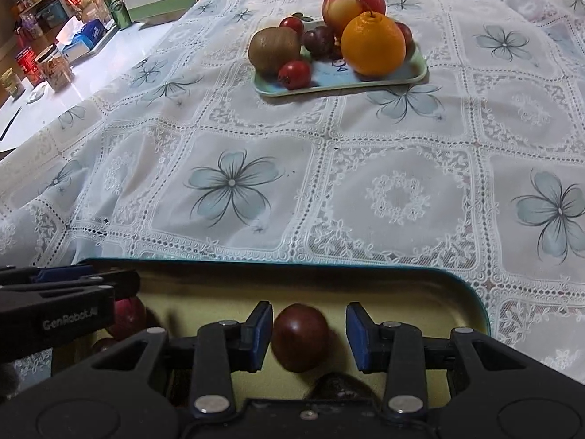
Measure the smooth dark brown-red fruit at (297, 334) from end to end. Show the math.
Physical size ≈ 3.9 cm
Edge pixels: (283, 309), (317, 367)
Apparent size = sqrt((317 - 283)^2 + (367 - 309)^2) = 67 px
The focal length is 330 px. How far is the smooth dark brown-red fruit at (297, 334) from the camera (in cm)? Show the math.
Depth = focal length * physical size / apparent size = 330 * 3.9 / 67 = 19.2 cm
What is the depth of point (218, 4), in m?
0.557
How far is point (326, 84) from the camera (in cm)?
32.5
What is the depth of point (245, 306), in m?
0.217
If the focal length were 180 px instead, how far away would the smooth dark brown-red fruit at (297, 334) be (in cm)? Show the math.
Depth = focal length * physical size / apparent size = 180 * 3.9 / 67 = 10.5 cm
